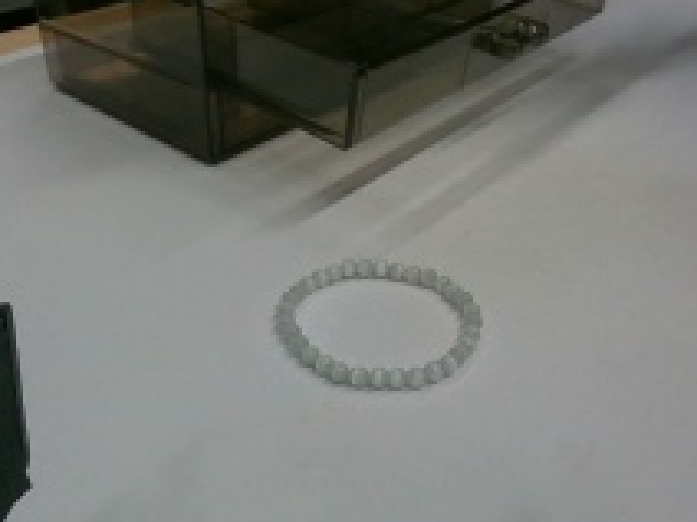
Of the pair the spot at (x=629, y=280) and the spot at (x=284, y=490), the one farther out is the spot at (x=629, y=280).
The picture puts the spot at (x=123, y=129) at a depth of 13.7 in.
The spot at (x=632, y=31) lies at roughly 19.4 in from the camera.
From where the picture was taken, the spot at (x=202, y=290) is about 9.7 in away.
